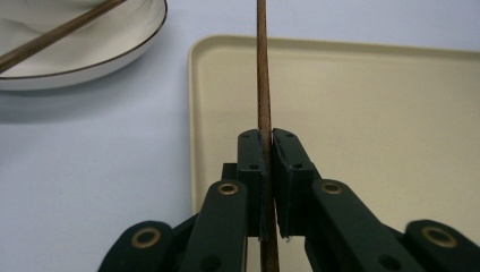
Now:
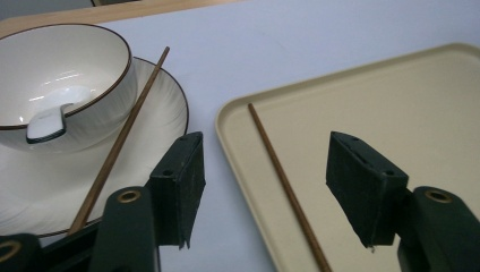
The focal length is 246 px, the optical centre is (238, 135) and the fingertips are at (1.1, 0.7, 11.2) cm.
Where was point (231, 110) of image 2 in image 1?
[215, 46]
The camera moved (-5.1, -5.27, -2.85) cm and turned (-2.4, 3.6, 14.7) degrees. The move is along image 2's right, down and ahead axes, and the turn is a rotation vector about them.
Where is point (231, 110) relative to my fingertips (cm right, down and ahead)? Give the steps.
Same point in image 1: (215, 46)
Lens distortion: small
With the camera's turn undone = (215, 46) rotated by (2.4, -3.6, -14.7) degrees = (175, 44)
Disparity in y = 44 − 110 = -66 px
Pixels from centre = 44 − 135 = -91 px
Depth = (focal length × move down − pixels from centre × move ahead) ÷ disparity = (246 × (-5.27) − (-91) × (-2.85)) ÷ (-66) = (-1296.42 − 259.35) ÷ (-66) = -1555.77 ÷ (-66) = 23.6 cm
Right of the camera = (x − centre x) × depth ÷ focal length = (231 − 238) × 23.6 ÷ 246 = -0.7 cm
Down from the camera = (y − centre y) × depth ÷ focal length = (110 − 135) × 23.6 ÷ 246 = -2.4 cm
From the fingertips = (right, down, depth) − fingertips = (-0.7, -2.4, 23.6) − (1.1, 0.7, 11.2) = (-1.8, -3.1, 12.4) cm
Would the fingertips close on that exact spot? no
